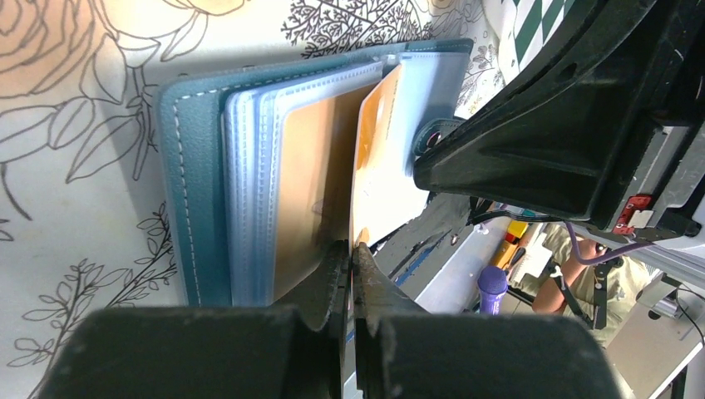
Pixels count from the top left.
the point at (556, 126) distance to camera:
14.9 cm.
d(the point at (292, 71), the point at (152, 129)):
3.9 cm.
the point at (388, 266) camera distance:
24.1 cm.
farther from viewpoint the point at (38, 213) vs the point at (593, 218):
The point at (593, 218).
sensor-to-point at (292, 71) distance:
9.7 cm.
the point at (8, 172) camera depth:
6.2 cm.
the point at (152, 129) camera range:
7.8 cm.
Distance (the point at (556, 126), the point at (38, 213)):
17.0 cm.
